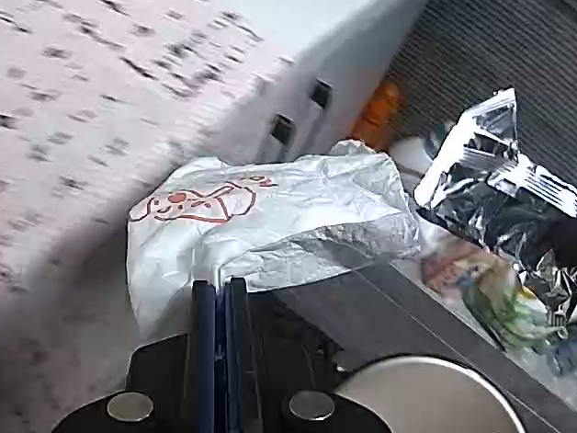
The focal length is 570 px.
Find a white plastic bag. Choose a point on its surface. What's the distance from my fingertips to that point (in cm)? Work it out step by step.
Where the fingertips would meet: pixel (211, 301), depth ≈ 13.1 cm
White plastic bag: pixel (312, 218), depth ≈ 13.8 cm
Forward = object depth − fingertip depth = 13.8 − 13.1 = 0.7 cm
Right of the fingertips ≈ 2.5 cm
Down from the fingertips ≈ -1.9 cm
Straight-line distance = √(forward² + right² + down²) = √(0.7² + 2.5² + (-1.9)²) = 3.2 cm
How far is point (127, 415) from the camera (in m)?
0.076
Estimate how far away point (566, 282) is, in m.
0.190
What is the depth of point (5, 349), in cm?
19.1
